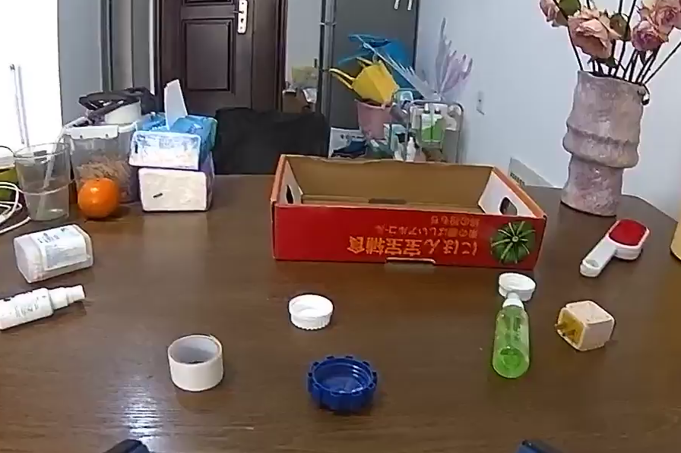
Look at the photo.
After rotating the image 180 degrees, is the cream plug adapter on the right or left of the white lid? left
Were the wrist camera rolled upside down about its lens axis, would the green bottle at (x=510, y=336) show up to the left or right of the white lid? left
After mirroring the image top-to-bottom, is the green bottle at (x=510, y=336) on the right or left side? right
